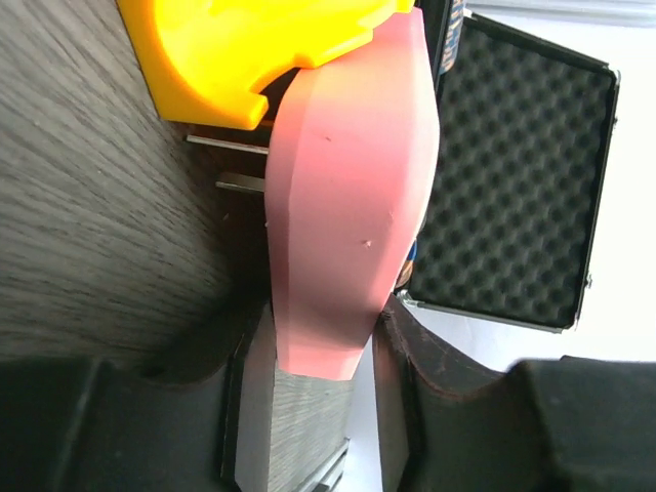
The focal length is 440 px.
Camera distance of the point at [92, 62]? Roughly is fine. 7 centimetres
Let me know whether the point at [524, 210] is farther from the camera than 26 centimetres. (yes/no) Yes
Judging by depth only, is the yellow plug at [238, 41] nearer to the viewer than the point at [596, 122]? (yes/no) Yes
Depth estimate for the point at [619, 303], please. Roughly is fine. 59 centimetres
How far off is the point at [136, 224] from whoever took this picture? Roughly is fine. 8 centimetres
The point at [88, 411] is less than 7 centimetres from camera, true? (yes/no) Yes
